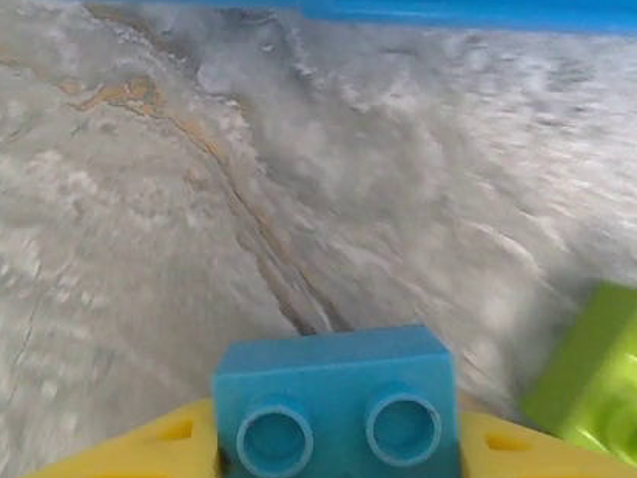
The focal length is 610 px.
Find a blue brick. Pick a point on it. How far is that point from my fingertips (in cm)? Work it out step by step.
Where the fingertips would meet: pixel (344, 444), depth ≈ 9.3 cm
Blue brick: pixel (337, 424), depth ≈ 7.7 cm
Forward = object depth - fingertip depth = 7.7 - 9.3 = -1.6 cm
Right of the fingertips ≈ -0.1 cm
Down from the fingertips ≈ -0.8 cm
Straight-line distance = √(forward² + right² + down²) = √((-1.6)² + (-0.1)² + (-0.8)²) = 1.8 cm
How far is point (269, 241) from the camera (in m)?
0.113
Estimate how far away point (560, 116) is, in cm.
12.2
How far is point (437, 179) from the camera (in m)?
0.118
